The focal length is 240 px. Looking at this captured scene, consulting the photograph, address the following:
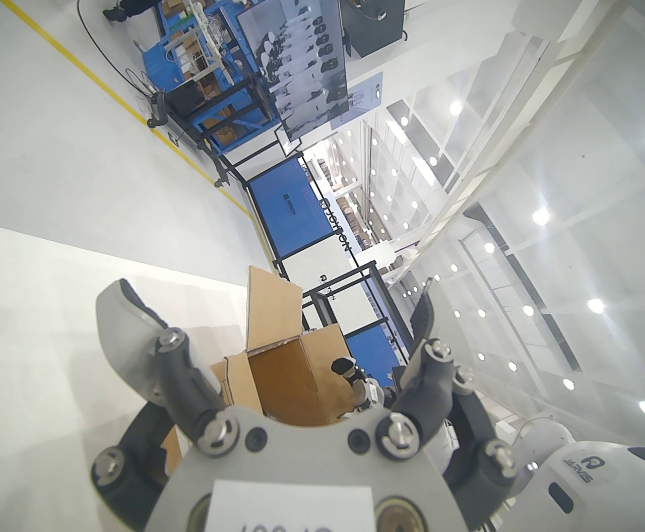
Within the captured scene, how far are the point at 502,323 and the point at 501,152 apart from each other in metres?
4.31

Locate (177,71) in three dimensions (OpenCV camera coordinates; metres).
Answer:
(-1.287, -1.952, 2.239)

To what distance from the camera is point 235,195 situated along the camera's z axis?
11.200 ft

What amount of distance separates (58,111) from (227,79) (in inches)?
65.13

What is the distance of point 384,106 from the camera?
3.81 meters

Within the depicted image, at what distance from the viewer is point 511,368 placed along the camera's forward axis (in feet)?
20.70

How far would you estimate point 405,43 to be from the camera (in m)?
2.93

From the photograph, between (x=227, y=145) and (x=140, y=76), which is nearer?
(x=140, y=76)

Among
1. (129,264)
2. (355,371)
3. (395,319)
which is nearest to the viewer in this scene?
(129,264)

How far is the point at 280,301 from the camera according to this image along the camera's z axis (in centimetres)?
44.3

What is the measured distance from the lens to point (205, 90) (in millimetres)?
2367

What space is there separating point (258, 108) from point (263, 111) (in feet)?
0.40

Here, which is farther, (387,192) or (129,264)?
(387,192)

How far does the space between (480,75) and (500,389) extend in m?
7.67

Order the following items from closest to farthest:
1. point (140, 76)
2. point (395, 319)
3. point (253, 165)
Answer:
point (395, 319) < point (140, 76) < point (253, 165)

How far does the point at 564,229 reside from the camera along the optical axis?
3.77 meters

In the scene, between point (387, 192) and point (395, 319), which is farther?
point (387, 192)

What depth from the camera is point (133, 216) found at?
4.477ft

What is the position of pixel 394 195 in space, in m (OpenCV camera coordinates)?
(2.404, -2.107, 6.742)

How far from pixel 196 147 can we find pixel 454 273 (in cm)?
692.5

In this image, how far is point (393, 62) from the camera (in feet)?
10.08

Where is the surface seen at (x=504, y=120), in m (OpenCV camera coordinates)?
(2.912, -2.223, 3.372)

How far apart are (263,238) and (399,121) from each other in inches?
168.91
